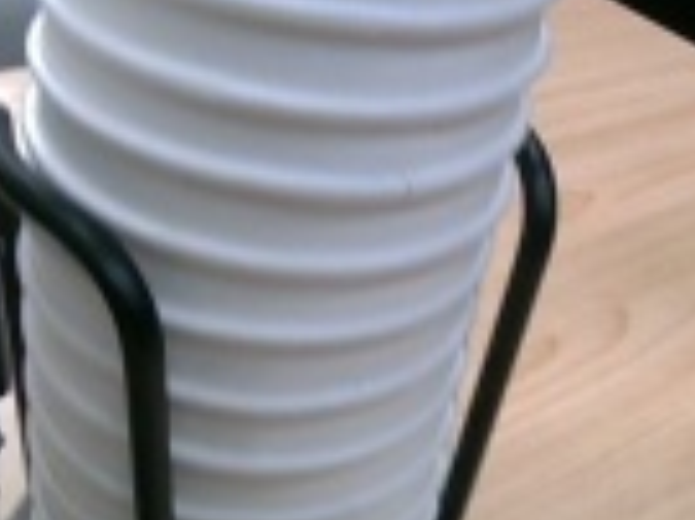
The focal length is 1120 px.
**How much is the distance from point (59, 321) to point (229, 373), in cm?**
Around 3.2 cm, point to point.

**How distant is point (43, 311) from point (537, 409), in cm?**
Looks like 18.4 cm.

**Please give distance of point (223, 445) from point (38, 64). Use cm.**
My estimate is 7.0 cm.

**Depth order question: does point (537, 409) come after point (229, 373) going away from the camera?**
yes

